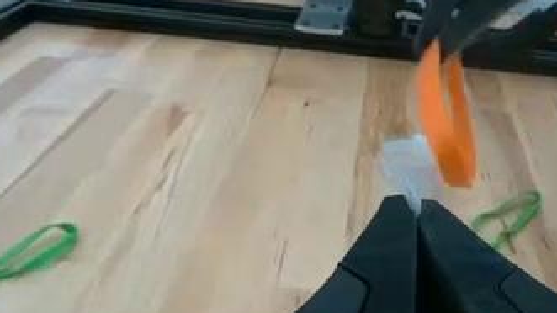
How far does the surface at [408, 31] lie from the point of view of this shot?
0.557 metres

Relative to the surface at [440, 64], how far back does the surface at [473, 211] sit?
0.210 metres

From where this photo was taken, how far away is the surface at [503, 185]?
0.382 metres

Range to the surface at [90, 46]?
0.568 metres

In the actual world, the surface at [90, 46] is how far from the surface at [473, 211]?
0.408 metres

